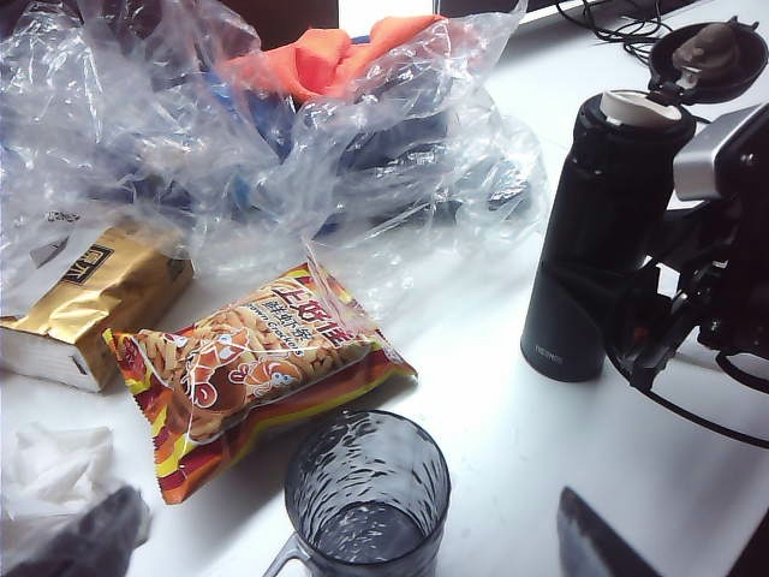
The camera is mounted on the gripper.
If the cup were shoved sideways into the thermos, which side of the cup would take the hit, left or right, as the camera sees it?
right
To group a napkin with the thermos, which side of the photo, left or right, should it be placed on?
right
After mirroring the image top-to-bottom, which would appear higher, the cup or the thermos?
the cup
